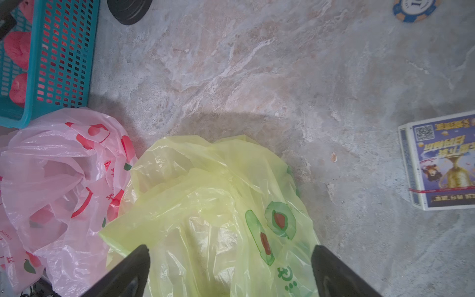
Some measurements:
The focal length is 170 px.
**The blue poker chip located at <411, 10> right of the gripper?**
Yes.

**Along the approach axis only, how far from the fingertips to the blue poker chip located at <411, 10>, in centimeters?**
18.5 cm.

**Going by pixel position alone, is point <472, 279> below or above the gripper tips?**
Below.

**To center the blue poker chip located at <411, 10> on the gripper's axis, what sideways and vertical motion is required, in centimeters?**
Right: 21.0 cm; up: 14.3 cm.

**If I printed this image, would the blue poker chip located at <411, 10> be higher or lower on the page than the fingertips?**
Higher.

